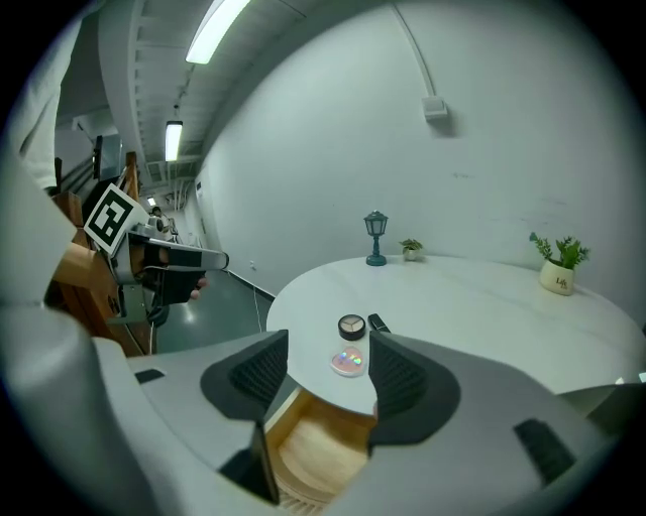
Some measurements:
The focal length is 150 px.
How far off is the point at column 286, row 120 from whoever took this picture in cm? Number only. -> 81
is the point at column 210, row 235 nearer to camera compared to the point at column 207, row 300
Yes or no? -> no
For this image, determine the depth of the point at column 437, row 246. (Unit: cm) Number only. -> 55
Tell me how far into the scene the point at column 212, row 343 sits, measured from the camera. (Unit: cm) Number only. -> 108
What depth does the camera see the point at column 229, row 207 at in cm? Number only. -> 169
